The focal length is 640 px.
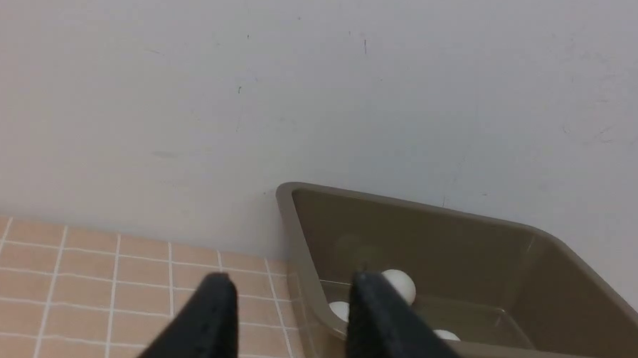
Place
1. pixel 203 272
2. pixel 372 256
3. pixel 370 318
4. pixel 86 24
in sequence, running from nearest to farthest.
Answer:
1. pixel 370 318
2. pixel 86 24
3. pixel 203 272
4. pixel 372 256

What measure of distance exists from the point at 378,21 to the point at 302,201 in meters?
0.178

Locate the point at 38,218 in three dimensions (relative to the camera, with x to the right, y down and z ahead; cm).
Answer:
(-26.4, 3.7, 59.4)

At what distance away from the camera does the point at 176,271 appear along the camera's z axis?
585 mm

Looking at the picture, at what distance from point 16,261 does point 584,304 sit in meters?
0.502

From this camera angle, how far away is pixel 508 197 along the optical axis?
68.2cm

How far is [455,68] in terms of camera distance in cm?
60.7

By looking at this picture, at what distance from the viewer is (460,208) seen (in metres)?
0.678

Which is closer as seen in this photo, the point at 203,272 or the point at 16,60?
the point at 16,60

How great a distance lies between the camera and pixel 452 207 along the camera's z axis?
2.220 feet

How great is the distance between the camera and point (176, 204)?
2.018 feet

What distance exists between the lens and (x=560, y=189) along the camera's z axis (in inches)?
27.06

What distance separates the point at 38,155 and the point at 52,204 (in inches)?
2.01

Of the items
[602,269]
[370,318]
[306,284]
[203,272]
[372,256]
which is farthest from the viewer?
[602,269]

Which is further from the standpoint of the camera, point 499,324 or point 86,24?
point 499,324

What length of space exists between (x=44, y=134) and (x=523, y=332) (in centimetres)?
50.1

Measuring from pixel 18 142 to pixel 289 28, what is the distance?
26.1cm

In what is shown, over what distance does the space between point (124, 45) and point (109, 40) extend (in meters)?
0.013

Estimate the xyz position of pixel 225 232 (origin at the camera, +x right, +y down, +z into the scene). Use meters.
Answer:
(-0.094, 0.054, 0.638)

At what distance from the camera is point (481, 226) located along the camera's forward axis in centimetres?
65.8

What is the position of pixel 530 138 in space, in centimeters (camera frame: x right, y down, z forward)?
(21.1, -4.1, 65.5)

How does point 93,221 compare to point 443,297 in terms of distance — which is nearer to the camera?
point 93,221

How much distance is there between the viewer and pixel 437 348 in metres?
0.090
